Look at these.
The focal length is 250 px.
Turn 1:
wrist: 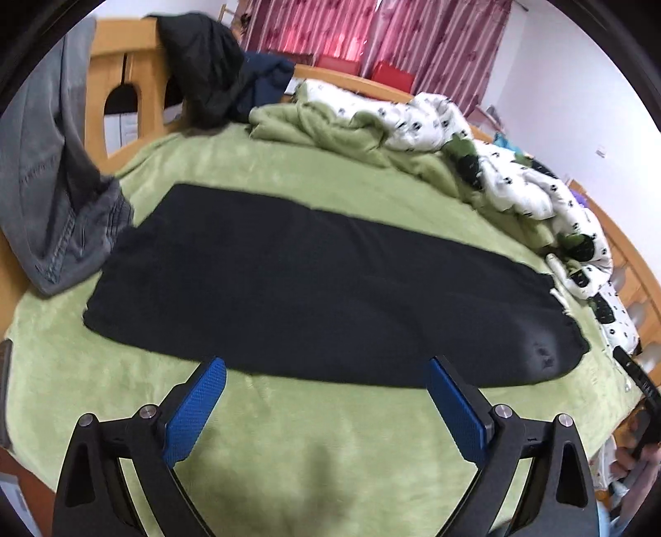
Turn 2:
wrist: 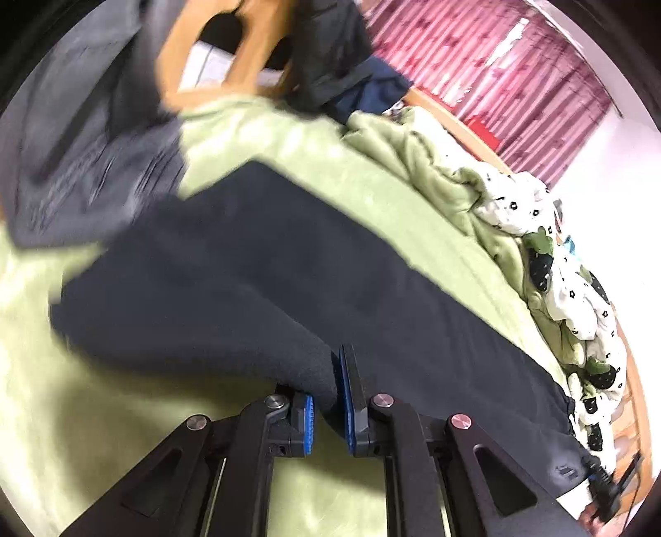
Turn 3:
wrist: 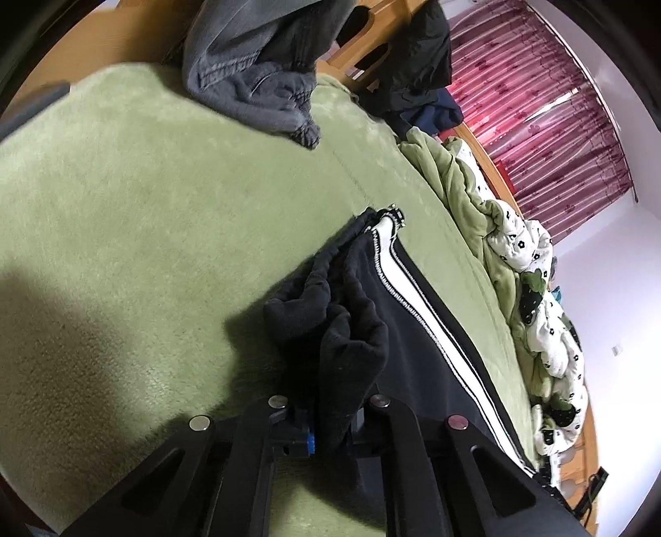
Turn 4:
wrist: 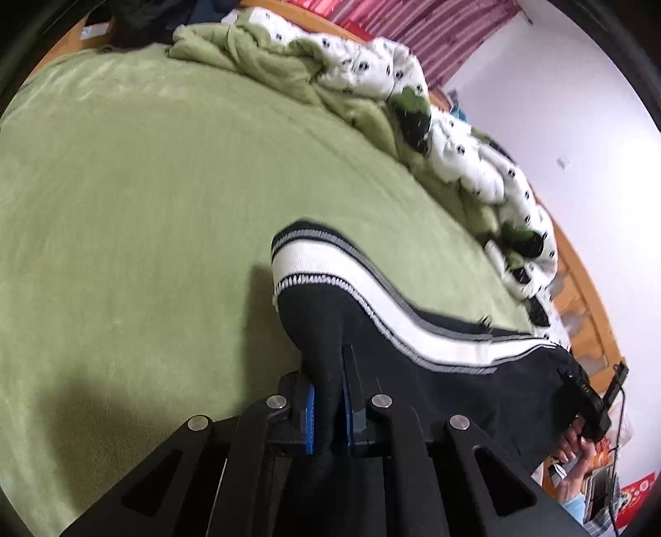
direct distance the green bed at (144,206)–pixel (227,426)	179mm.
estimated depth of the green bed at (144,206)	156mm.
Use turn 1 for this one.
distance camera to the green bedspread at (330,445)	197mm.
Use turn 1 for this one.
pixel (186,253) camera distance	278mm.
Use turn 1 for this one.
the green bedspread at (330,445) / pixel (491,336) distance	277mm.
